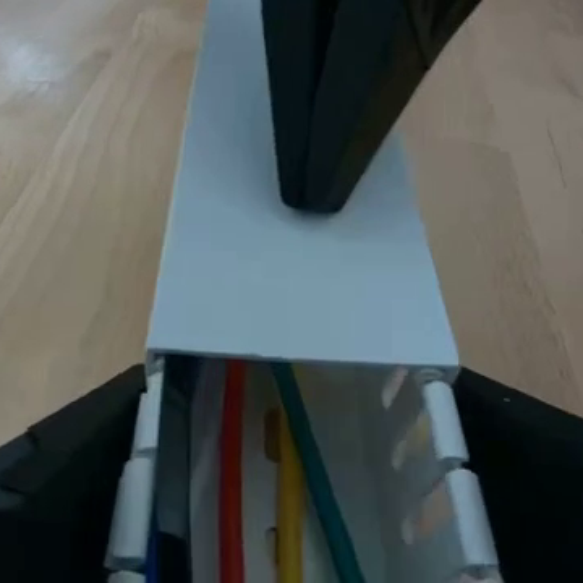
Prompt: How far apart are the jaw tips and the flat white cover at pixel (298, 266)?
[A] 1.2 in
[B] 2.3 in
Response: [A] 1.2 in

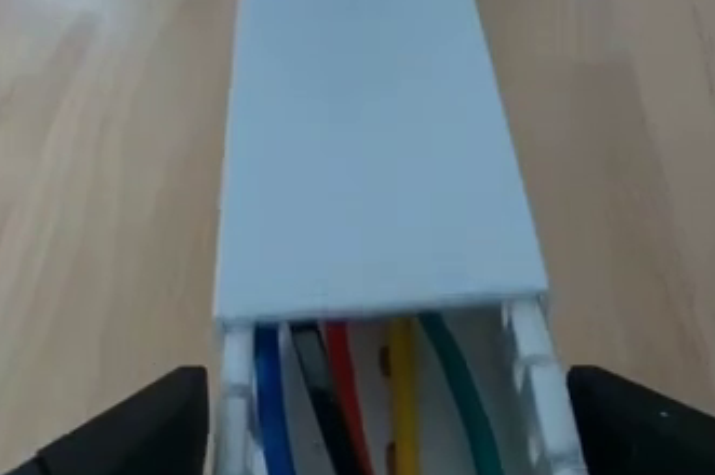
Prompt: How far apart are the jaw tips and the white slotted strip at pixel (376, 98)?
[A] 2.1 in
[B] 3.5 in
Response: [A] 2.1 in

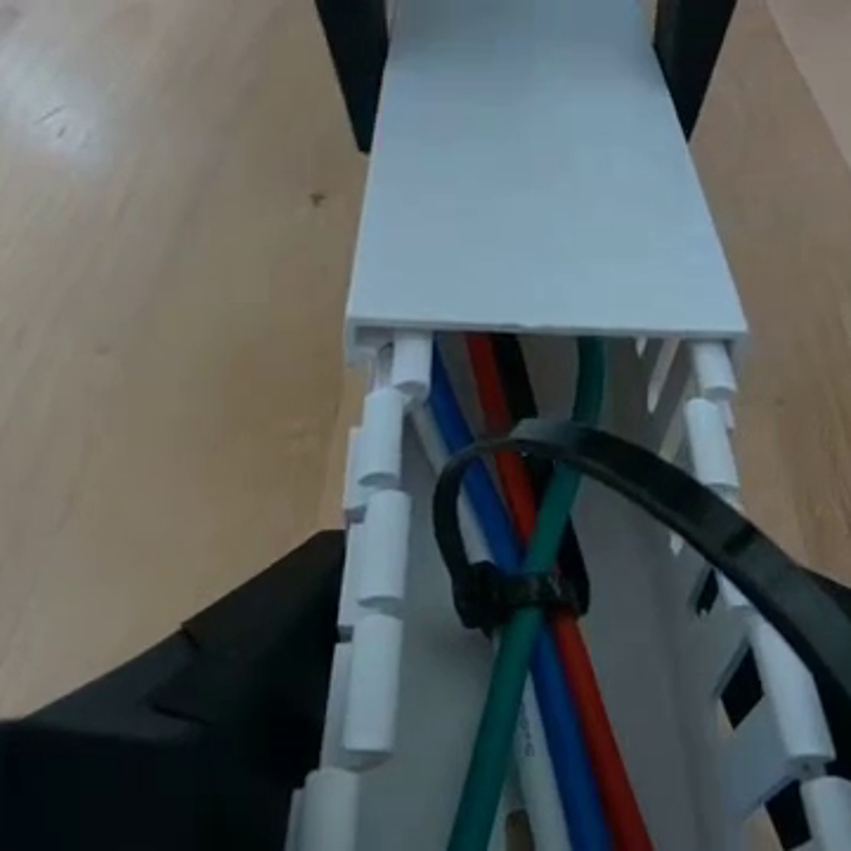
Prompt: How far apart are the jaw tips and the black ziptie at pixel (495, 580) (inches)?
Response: 0.3 in

